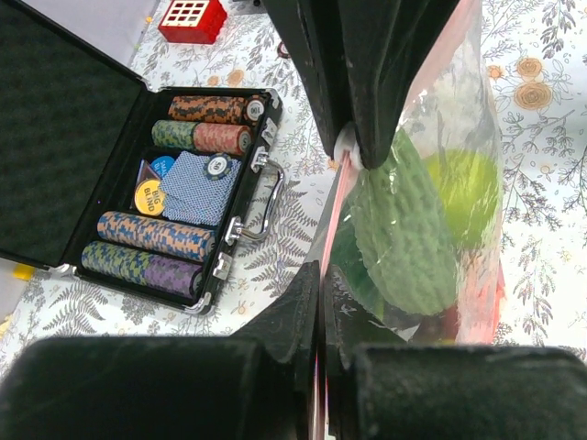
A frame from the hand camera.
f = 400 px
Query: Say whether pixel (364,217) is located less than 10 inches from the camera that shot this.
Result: yes
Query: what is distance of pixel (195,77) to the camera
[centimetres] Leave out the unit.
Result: 64
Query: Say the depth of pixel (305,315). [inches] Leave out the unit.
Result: 4
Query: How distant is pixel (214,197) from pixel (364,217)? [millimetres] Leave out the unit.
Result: 369
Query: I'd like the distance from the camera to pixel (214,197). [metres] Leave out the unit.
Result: 0.50
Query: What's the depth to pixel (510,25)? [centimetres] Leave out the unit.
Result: 48
